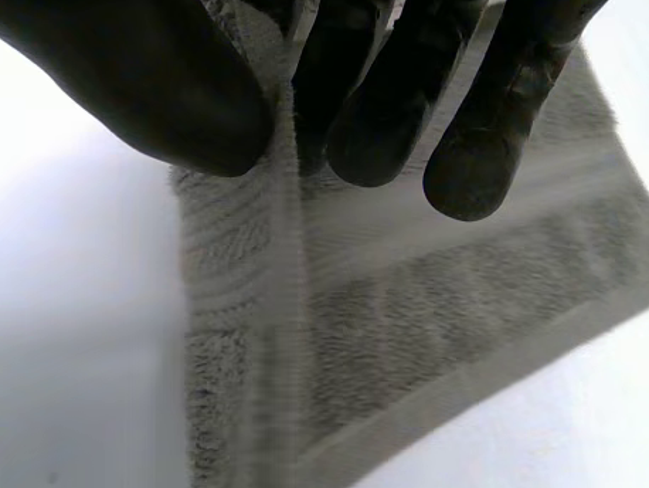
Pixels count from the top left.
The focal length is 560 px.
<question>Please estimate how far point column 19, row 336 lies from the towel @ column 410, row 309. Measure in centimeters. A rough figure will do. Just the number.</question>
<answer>15</answer>
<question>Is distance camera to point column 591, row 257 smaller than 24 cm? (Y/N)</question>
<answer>N</answer>
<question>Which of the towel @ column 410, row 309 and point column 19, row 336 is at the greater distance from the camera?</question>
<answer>towel @ column 410, row 309</answer>
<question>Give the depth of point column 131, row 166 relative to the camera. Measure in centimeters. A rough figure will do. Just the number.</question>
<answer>20</answer>
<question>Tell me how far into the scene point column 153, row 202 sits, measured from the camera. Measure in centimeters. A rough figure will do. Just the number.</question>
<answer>20</answer>
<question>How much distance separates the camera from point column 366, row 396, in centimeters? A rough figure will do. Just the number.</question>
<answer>22</answer>
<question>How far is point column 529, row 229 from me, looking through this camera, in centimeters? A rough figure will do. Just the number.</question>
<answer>29</answer>
